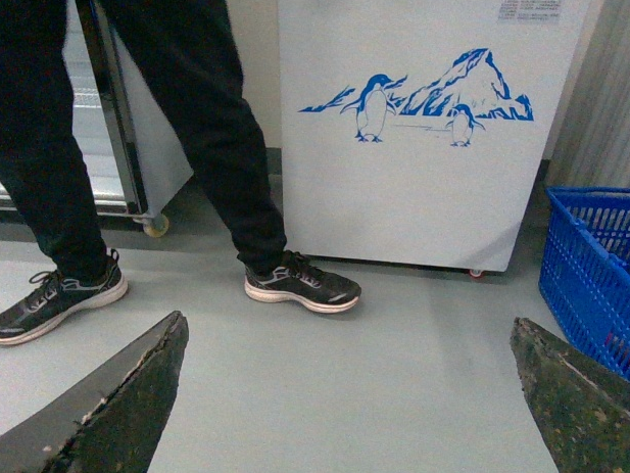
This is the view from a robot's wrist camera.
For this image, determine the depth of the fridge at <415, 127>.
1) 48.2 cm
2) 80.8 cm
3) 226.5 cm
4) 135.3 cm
2
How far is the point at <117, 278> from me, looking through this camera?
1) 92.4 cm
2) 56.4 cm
1
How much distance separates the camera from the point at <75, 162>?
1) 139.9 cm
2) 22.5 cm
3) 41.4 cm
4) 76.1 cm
4
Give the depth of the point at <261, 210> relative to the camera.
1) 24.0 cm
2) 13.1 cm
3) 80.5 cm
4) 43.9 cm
3
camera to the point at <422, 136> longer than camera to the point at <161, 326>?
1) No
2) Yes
2
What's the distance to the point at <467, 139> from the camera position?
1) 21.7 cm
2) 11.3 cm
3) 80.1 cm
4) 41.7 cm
3
